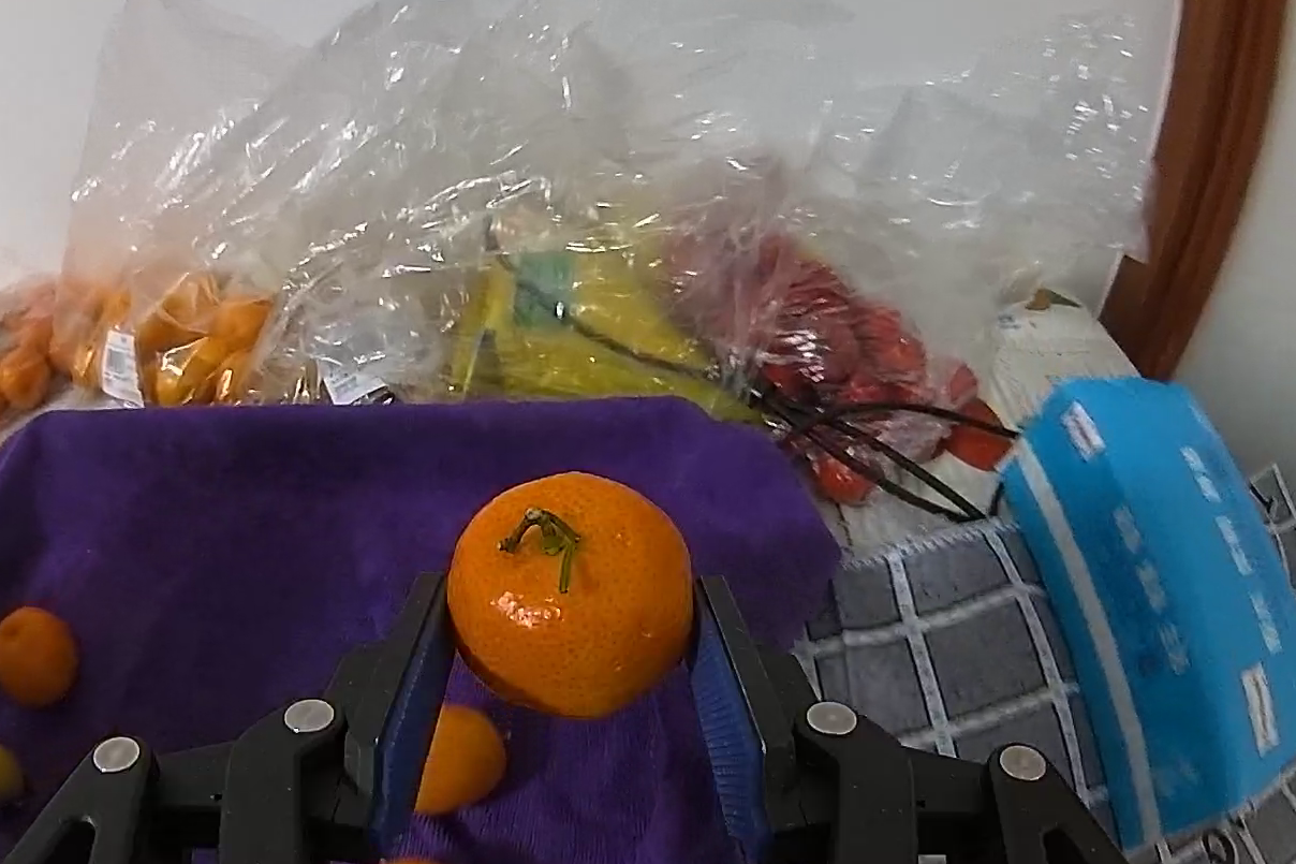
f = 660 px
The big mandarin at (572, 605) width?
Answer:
4.0 centimeters
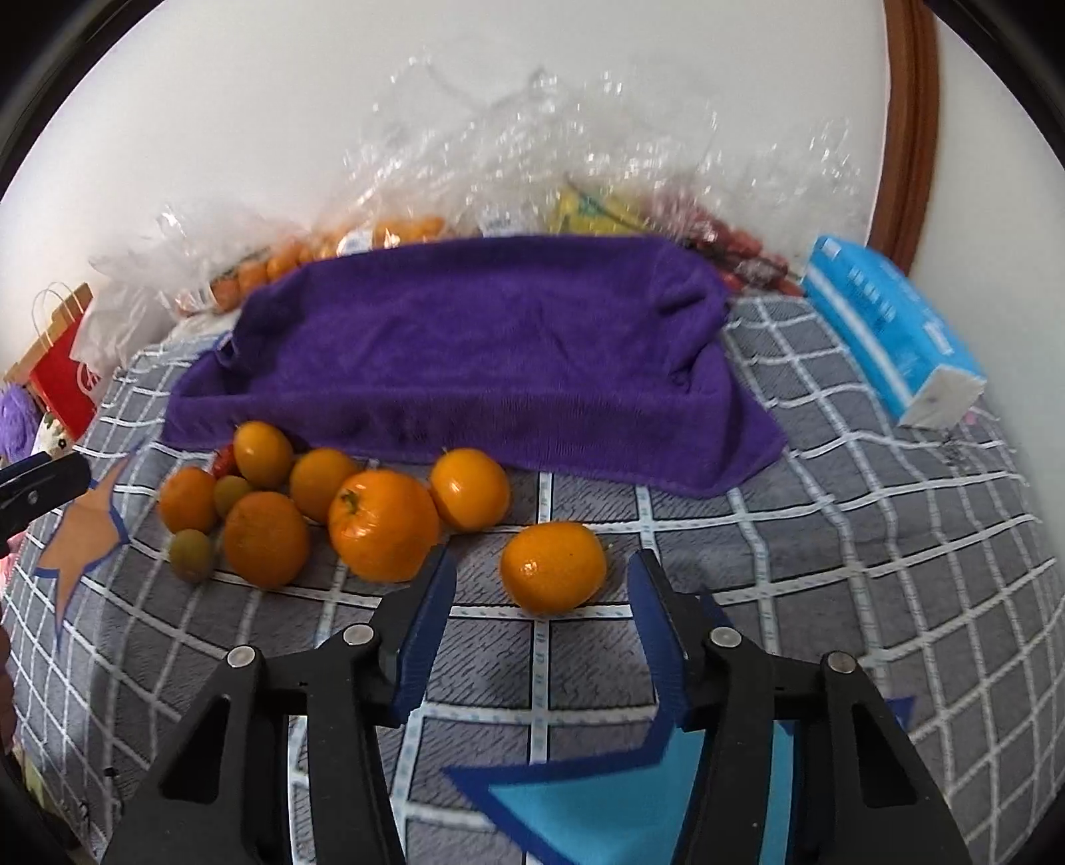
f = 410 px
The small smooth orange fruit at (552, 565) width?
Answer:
3.6 centimeters
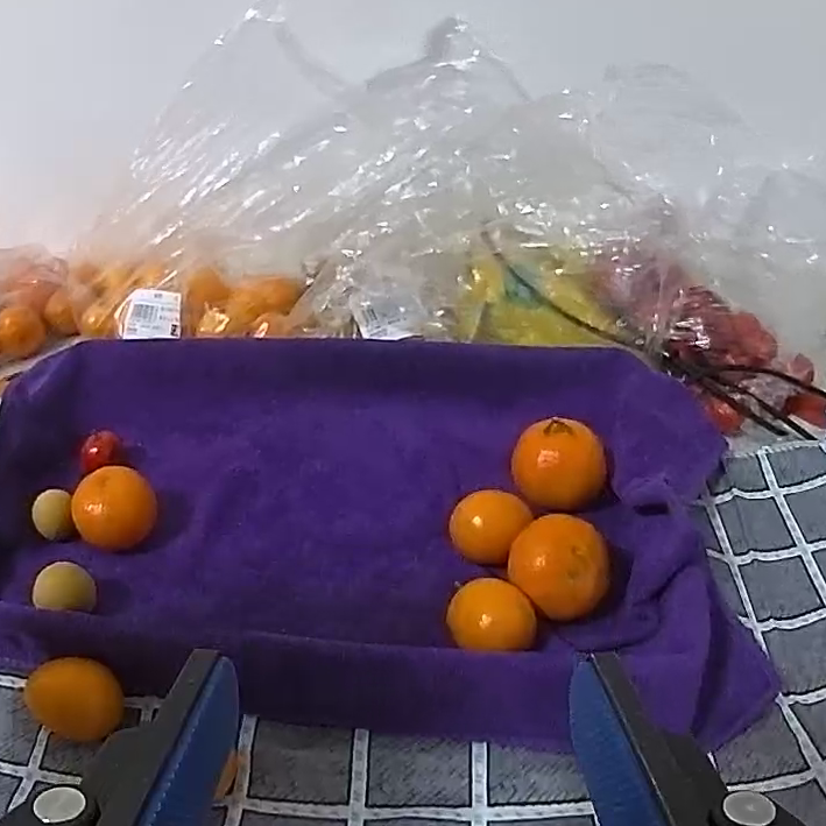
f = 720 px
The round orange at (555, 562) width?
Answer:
4.1 centimeters
